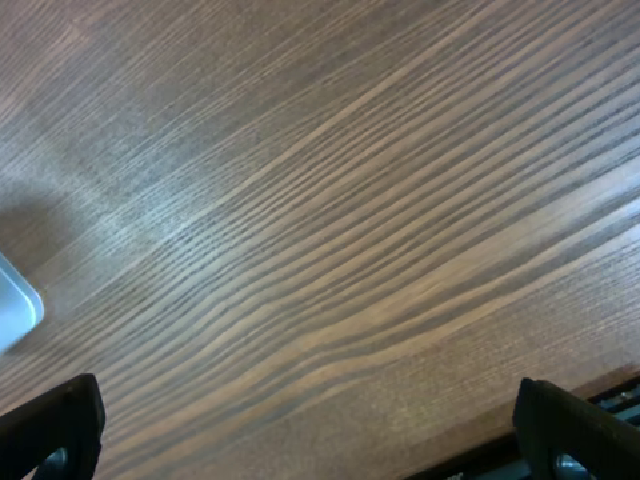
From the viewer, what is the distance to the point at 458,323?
10.33 inches

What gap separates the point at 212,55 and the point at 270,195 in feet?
0.277

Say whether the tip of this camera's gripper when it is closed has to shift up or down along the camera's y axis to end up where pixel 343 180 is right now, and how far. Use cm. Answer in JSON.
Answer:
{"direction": "up", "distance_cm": 6.9}

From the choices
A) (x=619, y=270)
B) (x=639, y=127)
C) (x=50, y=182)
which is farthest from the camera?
(x=50, y=182)

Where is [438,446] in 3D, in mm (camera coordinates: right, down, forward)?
(79, 138, 289)

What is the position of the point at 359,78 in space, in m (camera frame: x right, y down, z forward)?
(0.021, -0.087, 0.233)

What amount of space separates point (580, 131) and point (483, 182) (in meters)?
0.054

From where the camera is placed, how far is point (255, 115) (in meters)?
0.247

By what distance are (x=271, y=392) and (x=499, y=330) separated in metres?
0.155

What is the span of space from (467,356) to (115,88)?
0.268m

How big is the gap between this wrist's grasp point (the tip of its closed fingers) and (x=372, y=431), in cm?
22.3

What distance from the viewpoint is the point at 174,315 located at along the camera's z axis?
29.2cm

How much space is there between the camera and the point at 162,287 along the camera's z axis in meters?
0.287

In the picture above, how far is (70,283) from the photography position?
29.8 cm

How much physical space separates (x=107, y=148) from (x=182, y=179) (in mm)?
51

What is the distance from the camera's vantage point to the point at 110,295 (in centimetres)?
29.5

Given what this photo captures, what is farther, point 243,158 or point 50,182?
point 50,182

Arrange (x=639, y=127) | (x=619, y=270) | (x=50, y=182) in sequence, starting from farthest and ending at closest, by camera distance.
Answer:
(x=50, y=182)
(x=619, y=270)
(x=639, y=127)

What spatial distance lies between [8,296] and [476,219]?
1.048 feet

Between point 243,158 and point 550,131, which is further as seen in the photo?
point 243,158

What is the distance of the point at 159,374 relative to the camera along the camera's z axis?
307 mm

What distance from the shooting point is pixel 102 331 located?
0.999ft

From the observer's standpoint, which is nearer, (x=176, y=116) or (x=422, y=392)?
(x=176, y=116)

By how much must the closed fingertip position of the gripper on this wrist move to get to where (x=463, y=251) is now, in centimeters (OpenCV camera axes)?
(8.3, -2.8, 15.5)

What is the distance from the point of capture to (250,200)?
26.1 centimetres

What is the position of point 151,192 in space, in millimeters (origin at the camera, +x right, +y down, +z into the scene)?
(-105, -30, 270)

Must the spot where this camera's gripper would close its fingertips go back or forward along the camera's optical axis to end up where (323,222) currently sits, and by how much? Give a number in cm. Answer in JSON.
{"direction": "forward", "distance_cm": 16.3}
